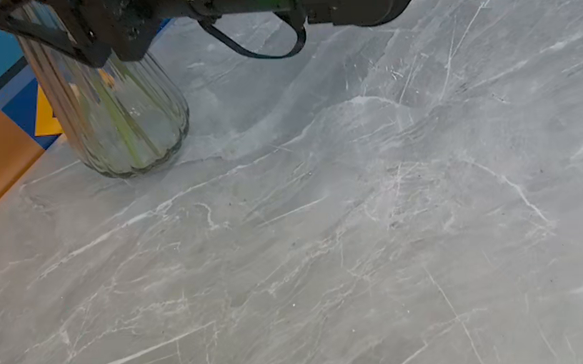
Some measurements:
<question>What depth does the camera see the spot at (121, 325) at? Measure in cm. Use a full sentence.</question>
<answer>The camera is separated from the spot at (121, 325) by 43.5 centimetres.</answer>
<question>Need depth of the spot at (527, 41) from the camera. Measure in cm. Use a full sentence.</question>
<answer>The spot at (527, 41) is at a depth of 43.7 centimetres.</answer>
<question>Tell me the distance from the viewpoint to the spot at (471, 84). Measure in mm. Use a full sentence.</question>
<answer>The spot at (471, 84) has a depth from the camera of 434 millimetres.</answer>
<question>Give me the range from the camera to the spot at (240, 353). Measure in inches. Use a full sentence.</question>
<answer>The spot at (240, 353) appears at a camera distance of 14.9 inches.</answer>
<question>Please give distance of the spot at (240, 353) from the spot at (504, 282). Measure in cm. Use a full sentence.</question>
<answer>A string stretched from the spot at (240, 353) to the spot at (504, 282) would measure 19.9 centimetres.</answer>
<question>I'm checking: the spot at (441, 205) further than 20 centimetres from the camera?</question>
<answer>yes</answer>
